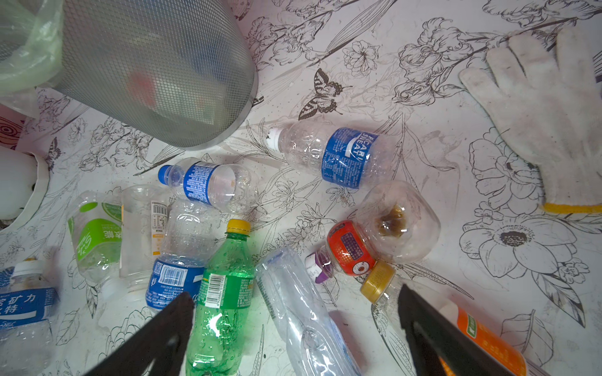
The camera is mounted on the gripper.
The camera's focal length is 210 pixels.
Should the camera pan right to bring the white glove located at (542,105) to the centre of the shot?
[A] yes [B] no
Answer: A
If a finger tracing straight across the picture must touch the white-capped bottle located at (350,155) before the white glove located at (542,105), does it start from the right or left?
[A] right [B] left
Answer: B
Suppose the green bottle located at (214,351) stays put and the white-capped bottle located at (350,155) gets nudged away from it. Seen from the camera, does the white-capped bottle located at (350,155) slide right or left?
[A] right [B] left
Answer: A
